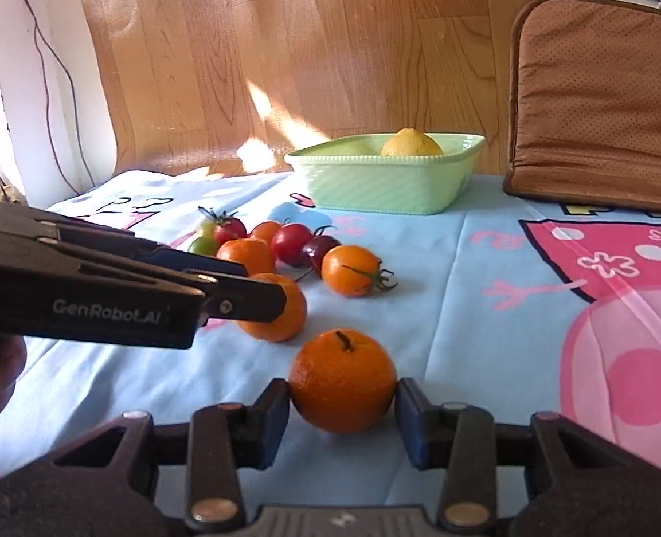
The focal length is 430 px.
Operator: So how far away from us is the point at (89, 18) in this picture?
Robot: Roughly 59.8 centimetres
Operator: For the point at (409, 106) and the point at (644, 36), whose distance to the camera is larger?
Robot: The point at (409, 106)
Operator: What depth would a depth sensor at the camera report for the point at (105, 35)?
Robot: Roughly 61.0 centimetres
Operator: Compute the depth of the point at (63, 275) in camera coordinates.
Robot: Roughly 9.4 centimetres
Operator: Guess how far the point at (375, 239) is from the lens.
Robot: Roughly 32.0 centimetres
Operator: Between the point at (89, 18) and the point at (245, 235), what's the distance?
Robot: Roughly 65.5 centimetres
